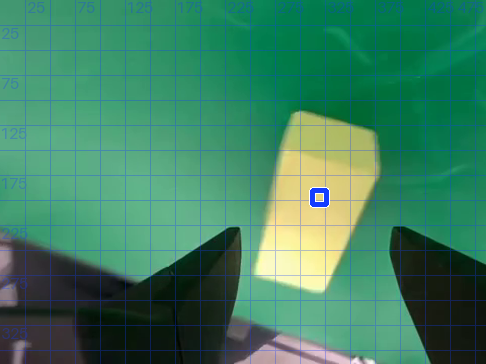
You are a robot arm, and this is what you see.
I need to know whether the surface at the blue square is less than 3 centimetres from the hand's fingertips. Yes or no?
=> Yes
